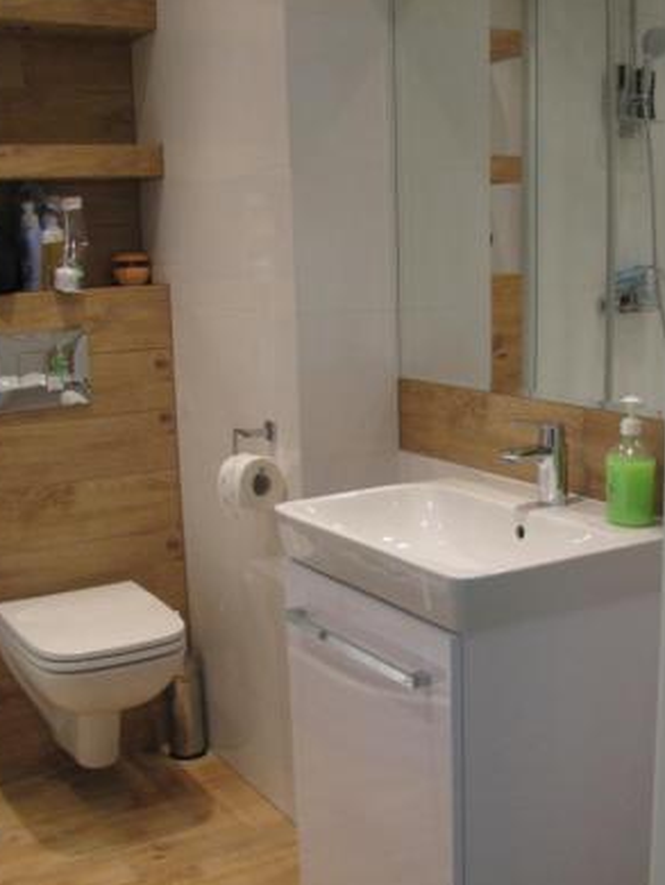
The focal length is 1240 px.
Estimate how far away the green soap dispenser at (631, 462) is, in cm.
207.4
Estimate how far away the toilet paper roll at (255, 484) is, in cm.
268.9
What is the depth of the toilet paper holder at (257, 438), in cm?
282.0
